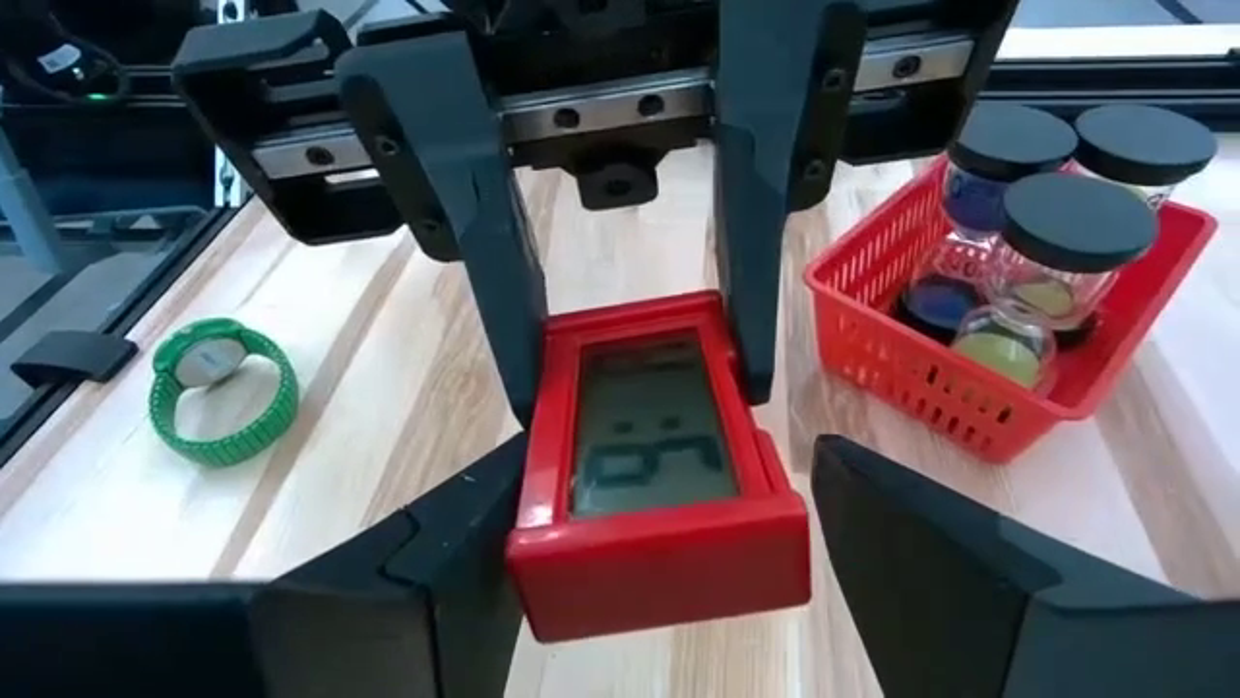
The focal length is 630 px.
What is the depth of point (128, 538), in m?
0.27
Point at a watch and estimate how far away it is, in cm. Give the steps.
Location: (200, 355)
Edge pixels: (223, 318), (223, 466)
Size in the image = 466 - 318 = 148 px
Actual size ≈ 7.2 cm
Depth = focal length * actual size / size in the image = 630 * 7.2 / 148 = 30.6 cm
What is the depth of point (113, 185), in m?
0.55
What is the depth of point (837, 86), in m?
0.13
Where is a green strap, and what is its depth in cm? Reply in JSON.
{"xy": [221, 452], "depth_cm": 28.0}
